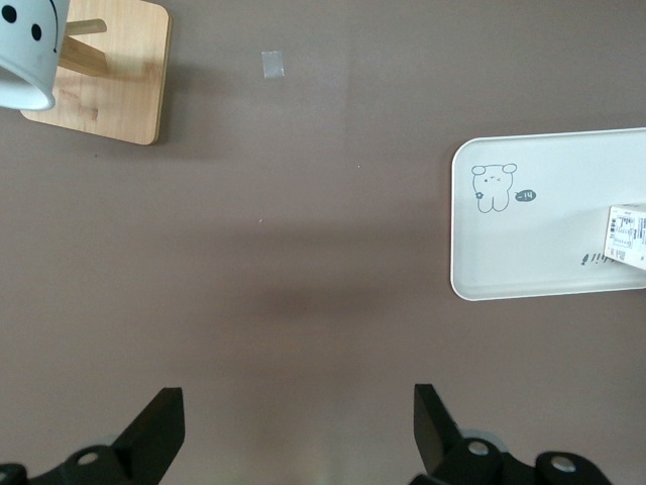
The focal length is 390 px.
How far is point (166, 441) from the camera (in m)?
0.133
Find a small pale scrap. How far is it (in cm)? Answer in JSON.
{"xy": [273, 60], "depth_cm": 47.0}
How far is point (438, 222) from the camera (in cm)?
52.1
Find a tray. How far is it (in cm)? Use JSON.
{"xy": [535, 196], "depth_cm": 51.5}
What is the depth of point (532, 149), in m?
0.500
